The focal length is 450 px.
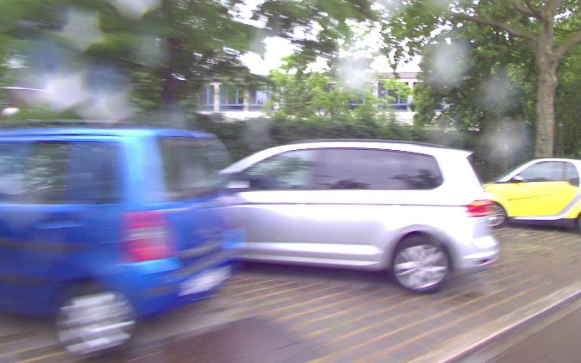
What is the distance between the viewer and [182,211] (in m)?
3.40

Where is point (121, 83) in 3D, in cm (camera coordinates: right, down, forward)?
(-346, -193, 913)

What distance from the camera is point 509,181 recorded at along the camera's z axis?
9.32m

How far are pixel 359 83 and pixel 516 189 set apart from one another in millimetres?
17368

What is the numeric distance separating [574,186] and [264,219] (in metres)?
7.01

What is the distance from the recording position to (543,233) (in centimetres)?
867

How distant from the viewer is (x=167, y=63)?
30.0 feet

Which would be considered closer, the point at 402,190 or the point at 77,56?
the point at 402,190

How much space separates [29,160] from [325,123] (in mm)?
8914

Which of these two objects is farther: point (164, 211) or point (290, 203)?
point (290, 203)

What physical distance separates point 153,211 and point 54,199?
1.09 m

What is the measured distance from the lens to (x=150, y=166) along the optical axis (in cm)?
326

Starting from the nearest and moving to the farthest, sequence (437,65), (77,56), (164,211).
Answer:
1. (164,211)
2. (77,56)
3. (437,65)

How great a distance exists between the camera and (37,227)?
3.34 m

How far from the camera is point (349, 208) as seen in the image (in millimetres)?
4992

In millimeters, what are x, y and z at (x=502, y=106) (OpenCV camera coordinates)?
(8346, -2828, 17219)

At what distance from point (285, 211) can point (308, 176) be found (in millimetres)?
472

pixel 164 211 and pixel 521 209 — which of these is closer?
pixel 164 211

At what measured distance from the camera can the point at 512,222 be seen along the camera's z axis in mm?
10073

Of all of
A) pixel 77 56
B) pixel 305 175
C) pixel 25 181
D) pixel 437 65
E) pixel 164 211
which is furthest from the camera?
pixel 437 65

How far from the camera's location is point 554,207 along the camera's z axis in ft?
29.5

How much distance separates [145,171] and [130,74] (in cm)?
623

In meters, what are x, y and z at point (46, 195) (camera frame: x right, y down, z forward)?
(-1.95, 0.10, 3.64)
